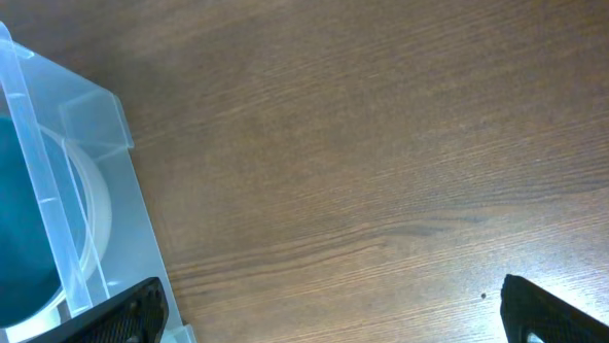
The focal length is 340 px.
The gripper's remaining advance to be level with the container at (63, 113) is 21.4 cm.
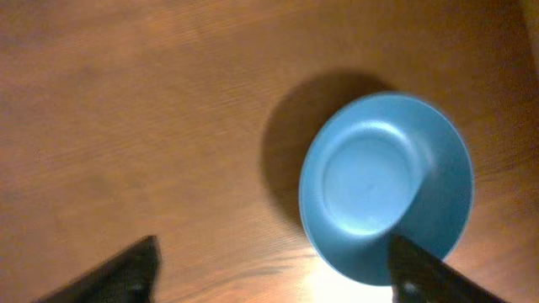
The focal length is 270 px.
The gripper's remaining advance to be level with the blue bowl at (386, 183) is 21.2 cm.
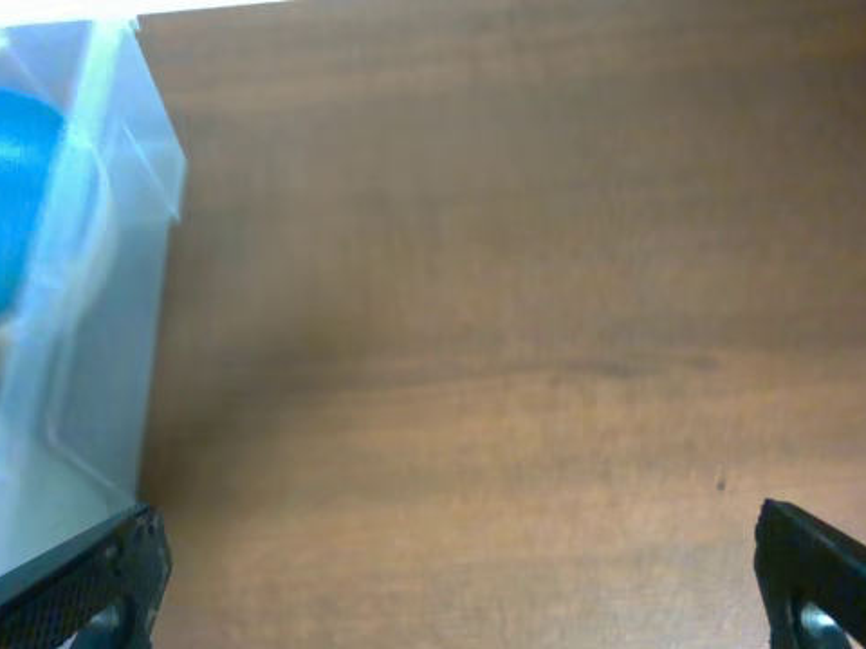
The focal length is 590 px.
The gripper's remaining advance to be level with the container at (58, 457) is 13.1 cm.
